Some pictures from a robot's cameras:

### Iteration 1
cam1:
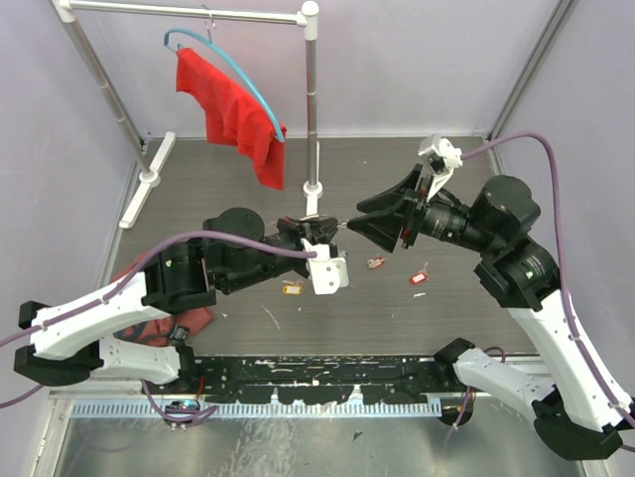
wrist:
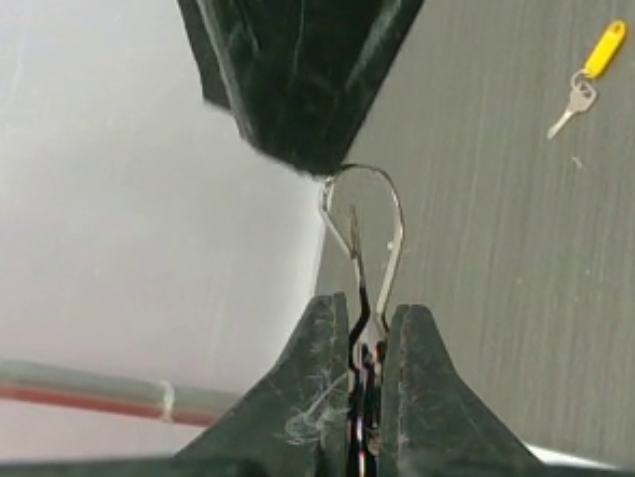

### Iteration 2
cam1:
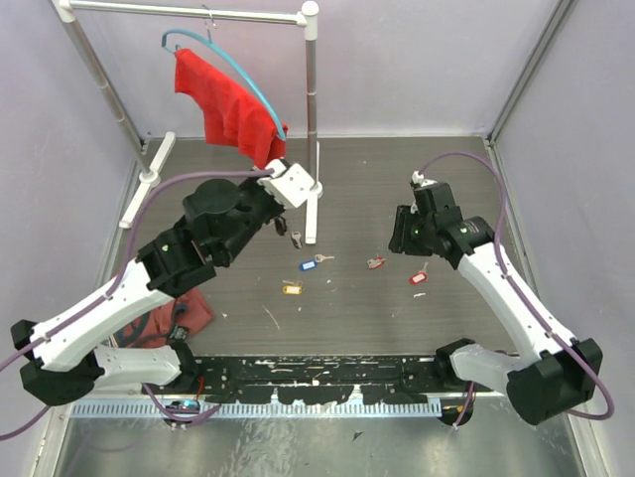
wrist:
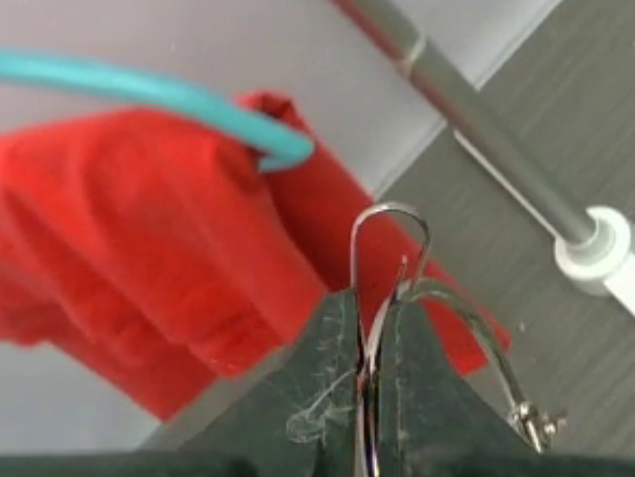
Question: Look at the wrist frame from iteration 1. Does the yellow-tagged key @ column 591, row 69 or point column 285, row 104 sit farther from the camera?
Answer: The yellow-tagged key @ column 591, row 69.

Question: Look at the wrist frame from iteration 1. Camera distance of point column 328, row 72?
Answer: 10.0 cm.

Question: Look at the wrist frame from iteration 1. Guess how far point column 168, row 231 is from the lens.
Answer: 80.0 cm.

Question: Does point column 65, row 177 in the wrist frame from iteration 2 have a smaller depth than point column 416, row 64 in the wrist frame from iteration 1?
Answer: Yes.

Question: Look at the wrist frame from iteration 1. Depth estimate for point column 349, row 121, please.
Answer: 10.3 cm.

